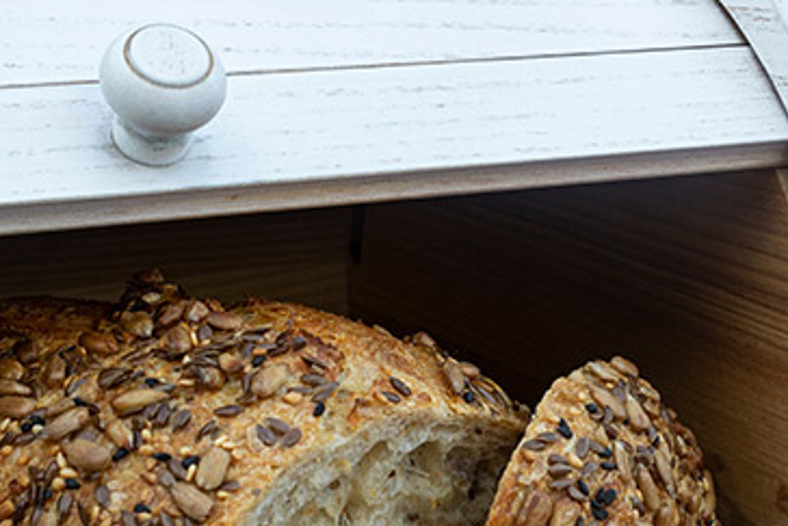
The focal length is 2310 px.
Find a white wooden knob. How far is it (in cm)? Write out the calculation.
Position in the image: (161, 89)
Endpoints: (150, 163), (167, 24)
Apparent span = sqrt((167 - 150)^2 + (163 - 24)^2) = 140 px
True span: about 3.4 cm
Distance = focal length * true span / apparent span = 2310 * 3.4 / 140 = 56.1 cm
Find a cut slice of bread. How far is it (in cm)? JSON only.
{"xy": [592, 488], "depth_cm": 63.0}
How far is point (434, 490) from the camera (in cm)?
65.4
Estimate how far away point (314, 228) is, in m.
0.934
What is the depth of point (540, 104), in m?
0.622
